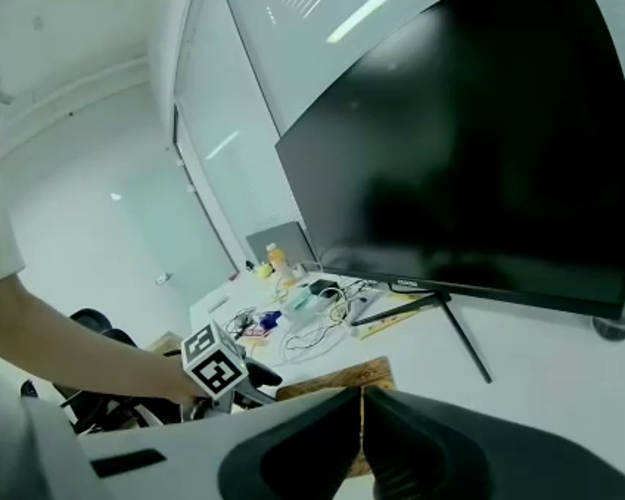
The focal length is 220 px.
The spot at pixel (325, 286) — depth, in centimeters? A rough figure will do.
It's roughly 64 centimeters from the lens.
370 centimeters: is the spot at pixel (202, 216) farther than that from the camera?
Nope
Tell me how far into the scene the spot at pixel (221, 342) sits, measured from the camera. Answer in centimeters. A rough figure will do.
I'd say 28 centimeters.
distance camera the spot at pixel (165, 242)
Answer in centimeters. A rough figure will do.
250 centimeters, roughly.
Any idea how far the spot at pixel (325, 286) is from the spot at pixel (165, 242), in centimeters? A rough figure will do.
Approximately 256 centimeters.
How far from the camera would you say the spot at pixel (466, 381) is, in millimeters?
That's 233 millimeters.
